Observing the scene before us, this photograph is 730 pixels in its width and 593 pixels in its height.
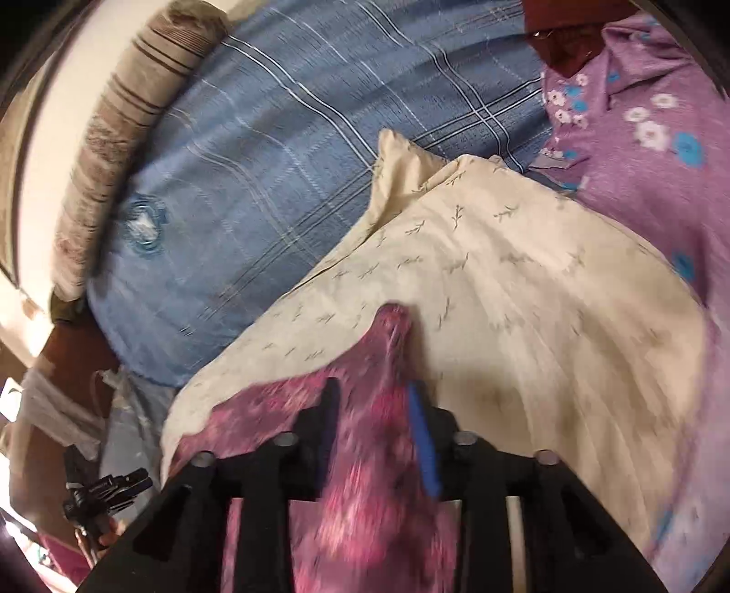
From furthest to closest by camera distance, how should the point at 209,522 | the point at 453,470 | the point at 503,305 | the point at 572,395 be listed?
the point at 503,305, the point at 572,395, the point at 453,470, the point at 209,522

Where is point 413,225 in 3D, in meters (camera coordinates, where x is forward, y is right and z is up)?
(0.280, 0.047, 0.088)

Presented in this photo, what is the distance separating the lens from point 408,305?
230 mm

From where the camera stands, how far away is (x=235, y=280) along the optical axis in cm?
42.0

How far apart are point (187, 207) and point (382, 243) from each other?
328mm

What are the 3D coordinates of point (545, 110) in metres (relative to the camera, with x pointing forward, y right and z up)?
(0.228, 0.221, 0.250)

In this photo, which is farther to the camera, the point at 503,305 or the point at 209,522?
the point at 503,305

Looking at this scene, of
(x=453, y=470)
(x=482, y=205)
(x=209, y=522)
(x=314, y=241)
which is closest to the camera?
(x=209, y=522)

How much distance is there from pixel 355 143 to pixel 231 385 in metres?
0.37

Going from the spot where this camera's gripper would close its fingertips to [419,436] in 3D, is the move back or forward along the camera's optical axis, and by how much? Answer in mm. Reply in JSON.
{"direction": "back", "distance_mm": 40}

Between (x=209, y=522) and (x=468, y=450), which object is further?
(x=468, y=450)

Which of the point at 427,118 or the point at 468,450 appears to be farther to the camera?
the point at 427,118

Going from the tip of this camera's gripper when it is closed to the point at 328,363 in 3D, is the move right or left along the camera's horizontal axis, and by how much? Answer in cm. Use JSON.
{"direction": "left", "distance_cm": 4.0}

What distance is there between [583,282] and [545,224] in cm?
5.5

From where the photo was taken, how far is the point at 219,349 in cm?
49.8

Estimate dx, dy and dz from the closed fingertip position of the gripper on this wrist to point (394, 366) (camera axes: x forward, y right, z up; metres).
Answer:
(0.045, 0.015, 0.001)

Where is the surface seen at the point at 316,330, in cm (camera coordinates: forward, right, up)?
(30.6, -5.7, -2.1)

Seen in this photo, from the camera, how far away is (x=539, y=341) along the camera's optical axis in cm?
14.4

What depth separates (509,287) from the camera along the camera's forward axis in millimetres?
175

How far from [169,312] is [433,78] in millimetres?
606

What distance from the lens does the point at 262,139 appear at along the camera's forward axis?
0.976 feet

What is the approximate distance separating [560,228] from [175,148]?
1.597ft

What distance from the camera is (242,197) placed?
353 mm

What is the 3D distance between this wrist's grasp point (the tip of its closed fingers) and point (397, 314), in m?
0.09

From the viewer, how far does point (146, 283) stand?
445 millimetres

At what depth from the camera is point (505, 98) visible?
9.36 inches

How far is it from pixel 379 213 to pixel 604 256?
242mm
